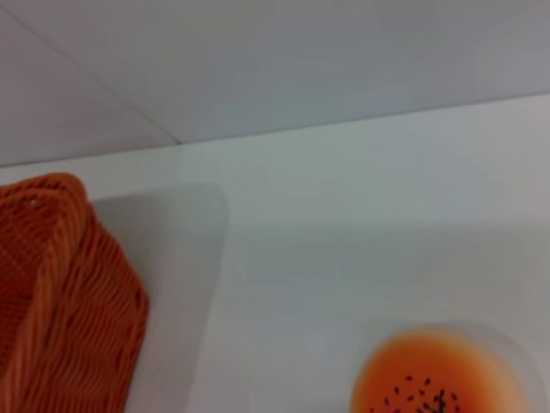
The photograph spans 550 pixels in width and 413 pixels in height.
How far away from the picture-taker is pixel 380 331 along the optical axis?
1.133 ft

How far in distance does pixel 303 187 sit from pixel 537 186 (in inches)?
6.60

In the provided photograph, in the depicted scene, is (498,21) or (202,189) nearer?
(498,21)

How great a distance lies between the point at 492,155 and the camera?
361mm

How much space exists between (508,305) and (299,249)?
0.492 feet

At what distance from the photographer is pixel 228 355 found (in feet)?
1.30

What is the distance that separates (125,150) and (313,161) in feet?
0.69

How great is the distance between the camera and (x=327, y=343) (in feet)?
1.18

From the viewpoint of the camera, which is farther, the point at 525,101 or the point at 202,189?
the point at 202,189

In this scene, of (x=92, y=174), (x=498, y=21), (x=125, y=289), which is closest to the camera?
(x=498, y=21)

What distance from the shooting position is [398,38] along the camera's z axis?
1.093ft

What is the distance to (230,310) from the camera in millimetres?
411

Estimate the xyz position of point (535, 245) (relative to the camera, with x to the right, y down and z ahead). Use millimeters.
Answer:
(155, 23, 321)

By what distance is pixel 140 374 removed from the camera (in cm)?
42.4

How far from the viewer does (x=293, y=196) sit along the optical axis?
429 mm

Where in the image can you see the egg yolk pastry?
(440, 378)

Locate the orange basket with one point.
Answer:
[53,303]

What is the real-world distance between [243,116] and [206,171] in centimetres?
7.1

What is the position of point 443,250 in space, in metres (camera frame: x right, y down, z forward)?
(0.109, 0.028, 0.347)
